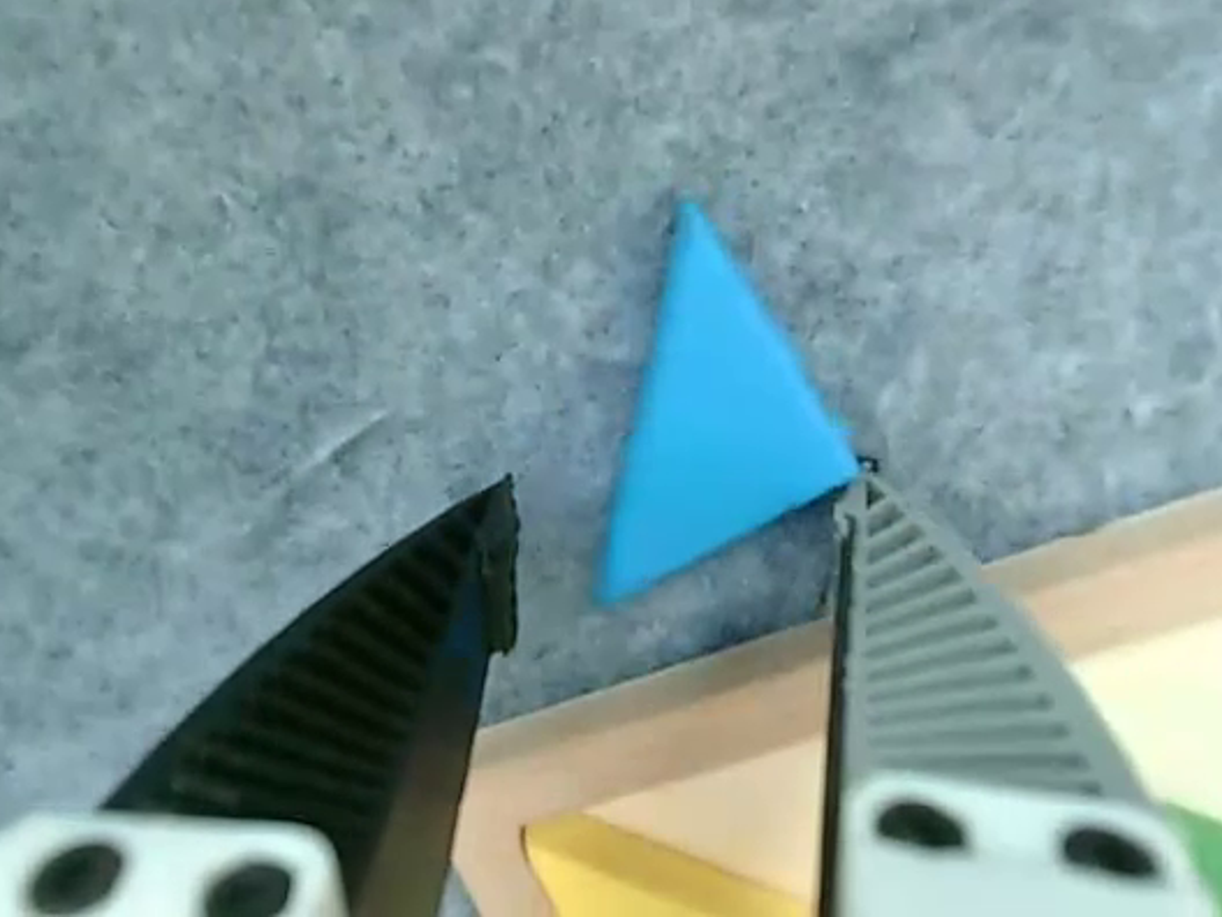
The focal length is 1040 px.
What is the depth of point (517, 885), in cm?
13.2
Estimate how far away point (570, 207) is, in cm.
11.4
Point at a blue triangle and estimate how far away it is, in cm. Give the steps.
Pixel: (737, 443)
Endpoints: (638, 400), (849, 447)
Size in pixels = √((849 - 638)² + (447 - 400)²) = 216 px
Real size ≈ 2.3 cm
Depth = focal length · real size / size in pixels = 1040 · 2.3 / 216 = 11.1 cm
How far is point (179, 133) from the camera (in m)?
0.11
